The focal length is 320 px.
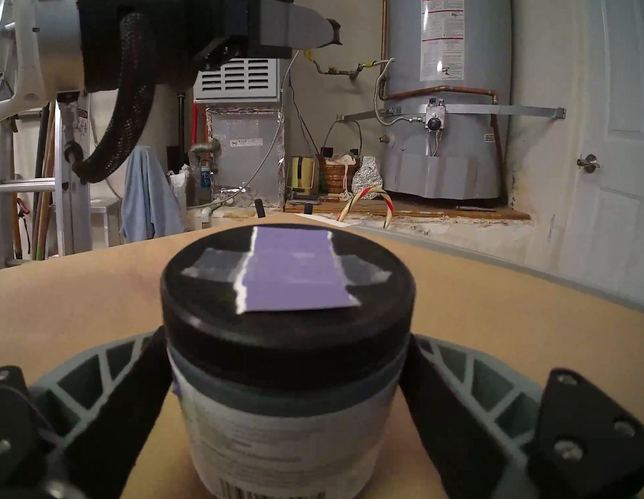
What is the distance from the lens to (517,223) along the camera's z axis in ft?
4.638

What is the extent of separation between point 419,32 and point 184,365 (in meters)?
1.693

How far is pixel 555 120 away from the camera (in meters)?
1.251

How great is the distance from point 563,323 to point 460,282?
3.44 inches

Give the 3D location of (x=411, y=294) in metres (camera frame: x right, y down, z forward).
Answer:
(0.024, 0.012, 0.085)

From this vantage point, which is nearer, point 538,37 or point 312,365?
point 312,365

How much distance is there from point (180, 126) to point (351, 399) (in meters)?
1.787

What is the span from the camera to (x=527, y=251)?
1464 mm

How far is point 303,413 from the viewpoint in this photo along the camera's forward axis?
7.4 centimetres

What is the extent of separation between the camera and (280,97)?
123.6 centimetres

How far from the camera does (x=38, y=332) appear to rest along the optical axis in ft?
0.540

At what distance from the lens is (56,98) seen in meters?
0.147

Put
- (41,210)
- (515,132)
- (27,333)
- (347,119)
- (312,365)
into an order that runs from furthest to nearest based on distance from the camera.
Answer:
(347,119)
(515,132)
(41,210)
(27,333)
(312,365)

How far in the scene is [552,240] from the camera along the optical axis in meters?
1.326

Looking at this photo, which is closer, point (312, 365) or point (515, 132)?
point (312, 365)

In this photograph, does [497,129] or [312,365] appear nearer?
[312,365]

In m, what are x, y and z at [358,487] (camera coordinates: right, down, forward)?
(0.013, 0.080, 0.100)

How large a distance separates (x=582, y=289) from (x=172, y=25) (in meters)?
0.370

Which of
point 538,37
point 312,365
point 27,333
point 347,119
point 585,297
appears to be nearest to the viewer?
point 312,365

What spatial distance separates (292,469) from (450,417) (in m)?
0.044

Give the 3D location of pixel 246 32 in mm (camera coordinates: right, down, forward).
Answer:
(-39, -116, 155)

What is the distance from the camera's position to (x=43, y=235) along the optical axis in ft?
3.876

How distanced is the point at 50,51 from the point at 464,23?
5.340ft
